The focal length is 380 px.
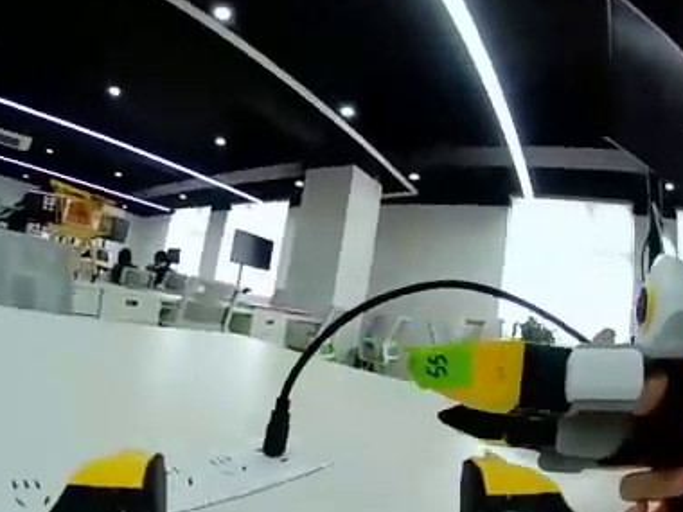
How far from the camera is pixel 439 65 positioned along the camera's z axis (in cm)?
281.0

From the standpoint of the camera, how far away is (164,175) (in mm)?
5761

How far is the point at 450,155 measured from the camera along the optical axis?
421.4cm

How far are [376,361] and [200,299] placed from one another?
2643mm

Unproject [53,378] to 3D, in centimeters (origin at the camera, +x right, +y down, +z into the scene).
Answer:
(-26.5, 11.1, 26.1)

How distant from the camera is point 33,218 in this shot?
346.2cm

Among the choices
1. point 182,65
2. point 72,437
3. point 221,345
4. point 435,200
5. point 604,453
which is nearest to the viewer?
point 604,453

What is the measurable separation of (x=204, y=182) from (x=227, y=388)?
600.4cm

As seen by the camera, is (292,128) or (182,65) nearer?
(182,65)

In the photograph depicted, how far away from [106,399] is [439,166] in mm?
4537

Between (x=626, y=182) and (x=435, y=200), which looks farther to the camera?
(x=435, y=200)

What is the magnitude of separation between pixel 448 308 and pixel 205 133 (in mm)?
3931

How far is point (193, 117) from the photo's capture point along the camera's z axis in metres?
4.162

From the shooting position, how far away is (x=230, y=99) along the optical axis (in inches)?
147.55

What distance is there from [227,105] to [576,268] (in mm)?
4472

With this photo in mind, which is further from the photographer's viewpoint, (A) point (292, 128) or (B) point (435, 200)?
(B) point (435, 200)

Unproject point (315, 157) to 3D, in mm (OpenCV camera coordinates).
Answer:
(-334, -1329, 4964)

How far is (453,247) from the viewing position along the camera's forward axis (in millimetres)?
5058

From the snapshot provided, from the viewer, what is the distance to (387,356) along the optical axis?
4304mm

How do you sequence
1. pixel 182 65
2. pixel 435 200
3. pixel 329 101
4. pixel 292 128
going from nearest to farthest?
pixel 182 65 < pixel 329 101 < pixel 292 128 < pixel 435 200

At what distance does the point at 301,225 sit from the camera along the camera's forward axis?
4665 mm

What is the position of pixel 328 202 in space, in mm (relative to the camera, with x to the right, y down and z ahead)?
(-157, -651, 4548)

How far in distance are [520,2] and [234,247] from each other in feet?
11.390
